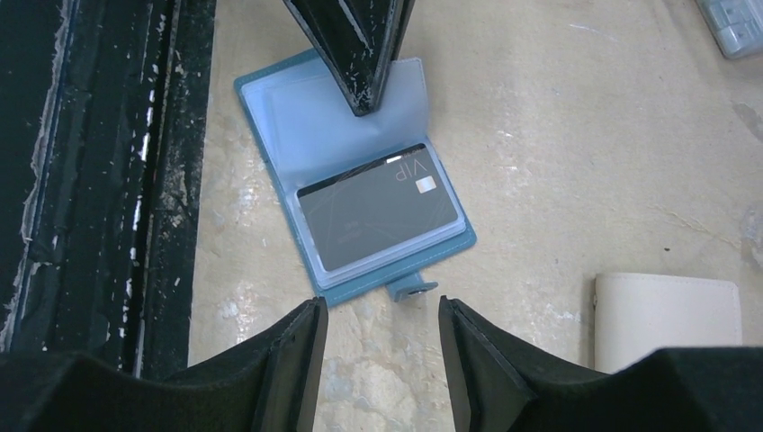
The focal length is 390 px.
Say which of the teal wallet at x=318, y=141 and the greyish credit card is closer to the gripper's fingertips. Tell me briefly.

The greyish credit card, it's closer.

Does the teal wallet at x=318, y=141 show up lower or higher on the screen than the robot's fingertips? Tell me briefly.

In the photo, the teal wallet at x=318, y=141 appears higher than the robot's fingertips.

